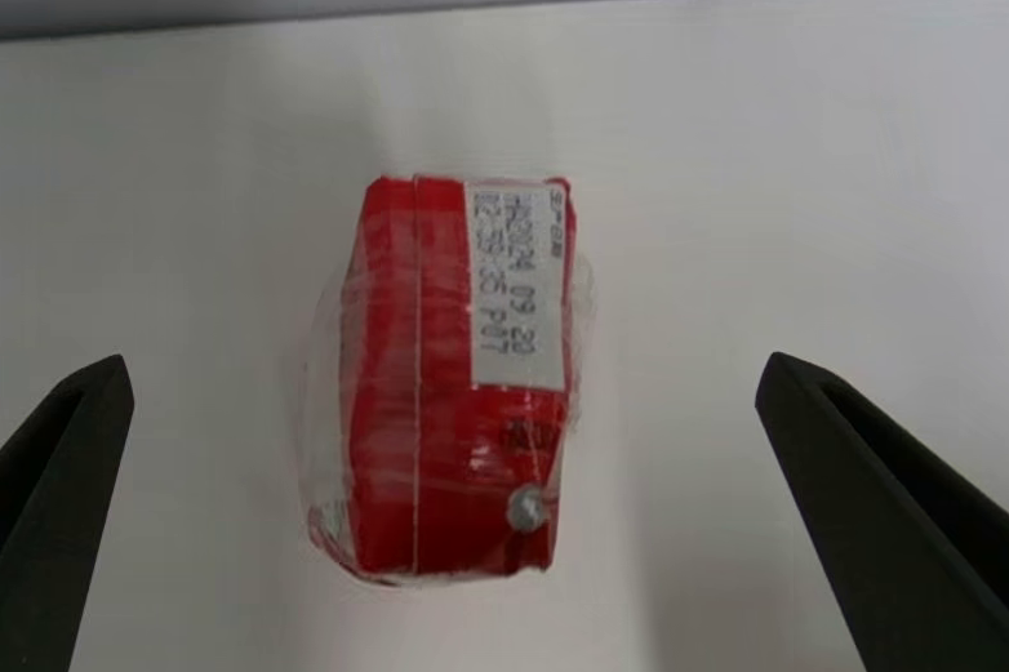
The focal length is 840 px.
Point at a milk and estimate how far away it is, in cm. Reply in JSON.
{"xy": [445, 375], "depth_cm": 9.2}
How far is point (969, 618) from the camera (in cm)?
7.8
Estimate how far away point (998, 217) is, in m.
0.208
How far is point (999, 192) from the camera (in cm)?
20.9
